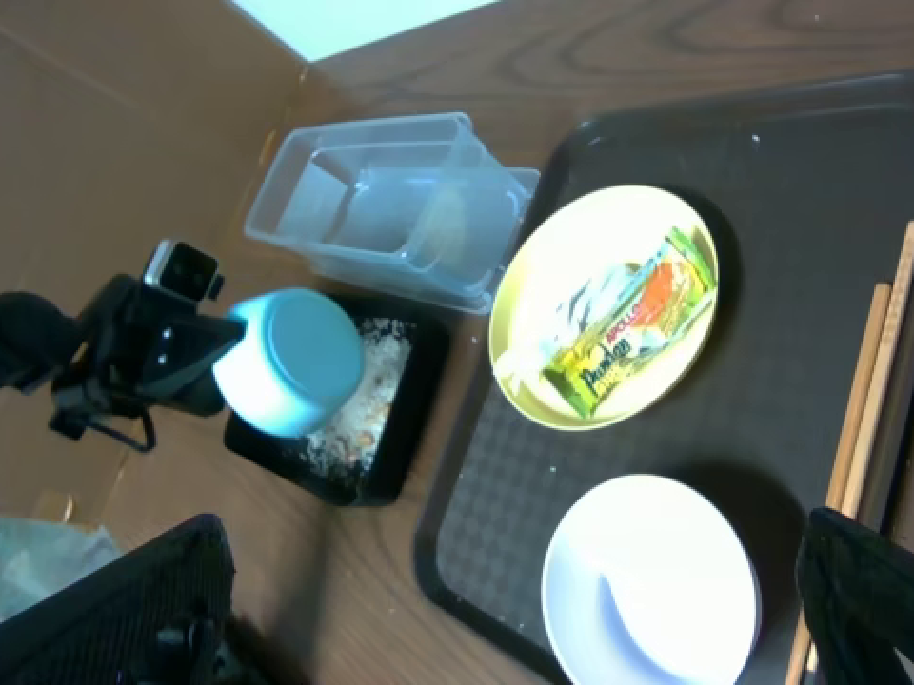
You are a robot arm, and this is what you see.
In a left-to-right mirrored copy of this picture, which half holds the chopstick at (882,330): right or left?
left
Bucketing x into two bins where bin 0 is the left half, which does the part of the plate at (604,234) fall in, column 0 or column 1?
column 1
